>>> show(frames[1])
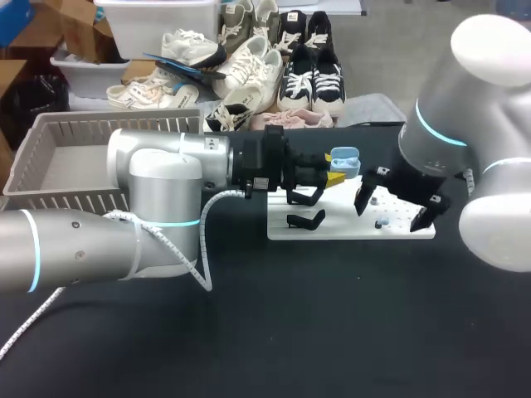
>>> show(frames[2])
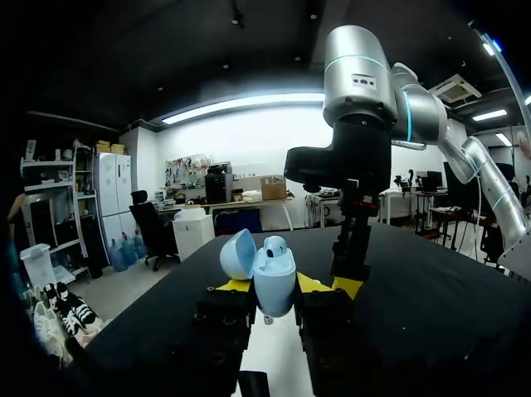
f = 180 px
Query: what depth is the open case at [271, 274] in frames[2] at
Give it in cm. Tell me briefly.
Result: 9 centimeters, roughly.
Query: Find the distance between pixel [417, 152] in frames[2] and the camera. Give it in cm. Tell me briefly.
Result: It's 265 centimeters away.
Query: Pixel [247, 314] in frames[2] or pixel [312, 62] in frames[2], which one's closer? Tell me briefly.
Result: The closer one is pixel [247, 314] in frames[2].
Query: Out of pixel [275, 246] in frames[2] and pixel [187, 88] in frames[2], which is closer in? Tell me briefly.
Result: Pixel [275, 246] in frames[2] is nearer the lens.
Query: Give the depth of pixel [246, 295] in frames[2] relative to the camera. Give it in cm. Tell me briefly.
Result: The depth is 8 centimeters.
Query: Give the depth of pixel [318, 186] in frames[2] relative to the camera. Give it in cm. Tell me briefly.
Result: Its depth is about 18 centimeters.
